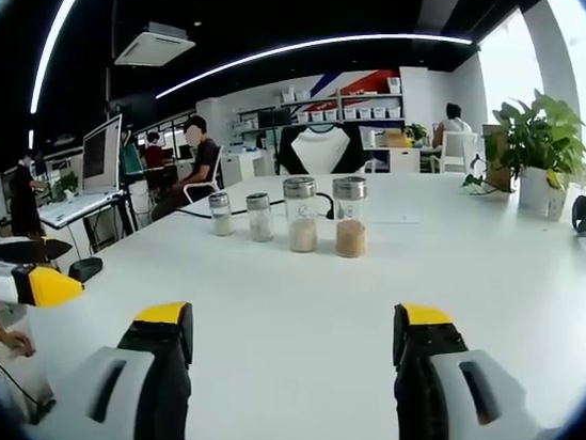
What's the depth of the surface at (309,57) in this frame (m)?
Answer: 4.14 m
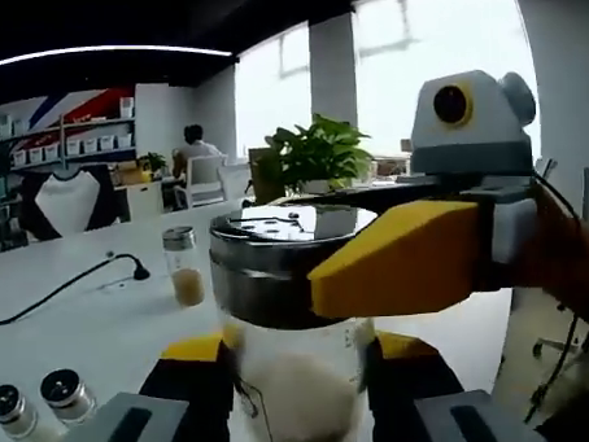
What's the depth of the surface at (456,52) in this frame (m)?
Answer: 1.71 m
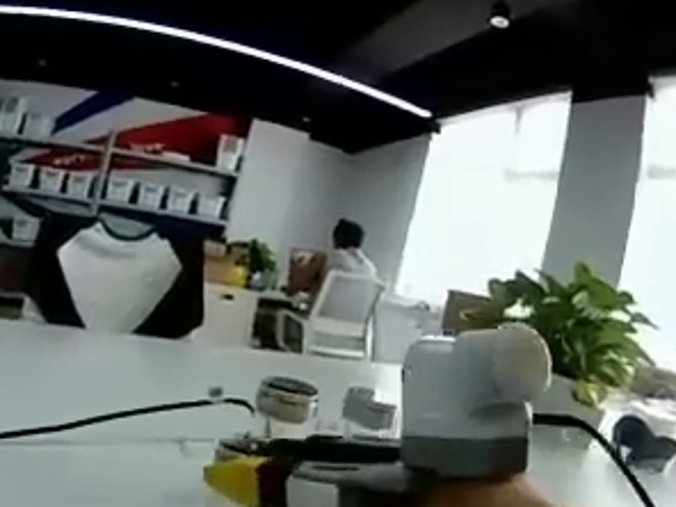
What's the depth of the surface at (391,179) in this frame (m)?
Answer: 5.17 m
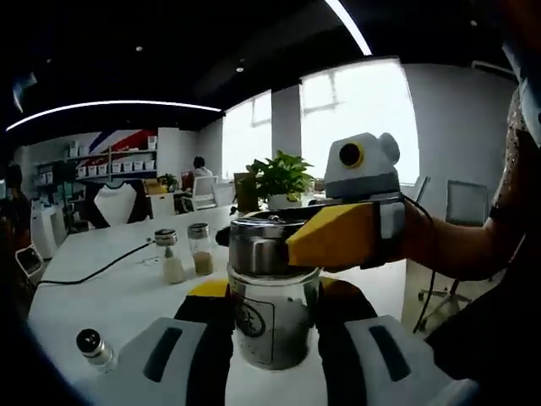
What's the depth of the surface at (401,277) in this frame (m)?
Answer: 0.33 m
